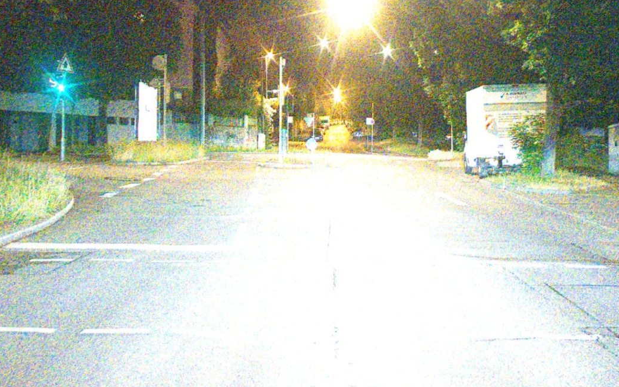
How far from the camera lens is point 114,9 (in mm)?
49451

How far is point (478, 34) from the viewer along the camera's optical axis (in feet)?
138

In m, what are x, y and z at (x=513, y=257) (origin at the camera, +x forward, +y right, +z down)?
(12.16, 2.60, 0.78)

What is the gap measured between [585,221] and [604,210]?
2.30m

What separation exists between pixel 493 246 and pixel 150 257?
469 cm

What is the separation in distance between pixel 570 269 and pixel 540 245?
258 centimetres

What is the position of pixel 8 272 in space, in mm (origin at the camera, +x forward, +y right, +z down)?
(10784, -3289, 818)

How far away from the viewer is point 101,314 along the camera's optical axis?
8248mm

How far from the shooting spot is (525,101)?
31200mm

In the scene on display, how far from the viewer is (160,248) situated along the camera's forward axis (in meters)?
12.7

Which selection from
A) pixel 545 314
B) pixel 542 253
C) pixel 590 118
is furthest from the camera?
pixel 590 118

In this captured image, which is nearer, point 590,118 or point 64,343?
point 64,343

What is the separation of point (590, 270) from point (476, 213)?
780cm

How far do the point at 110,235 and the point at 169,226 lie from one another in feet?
4.69

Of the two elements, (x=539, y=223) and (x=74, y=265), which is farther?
(x=539, y=223)

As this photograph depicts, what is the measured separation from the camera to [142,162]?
37373 mm

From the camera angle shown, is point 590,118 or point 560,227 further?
point 590,118

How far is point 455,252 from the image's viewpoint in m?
12.5

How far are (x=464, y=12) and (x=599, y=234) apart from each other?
94.5ft

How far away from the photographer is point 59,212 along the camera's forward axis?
16442 mm

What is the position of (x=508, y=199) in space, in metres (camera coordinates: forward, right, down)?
(23.24, 4.85, 0.14)

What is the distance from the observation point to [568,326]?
7737mm

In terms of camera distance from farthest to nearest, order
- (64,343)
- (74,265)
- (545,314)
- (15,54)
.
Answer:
(15,54) > (74,265) > (545,314) > (64,343)
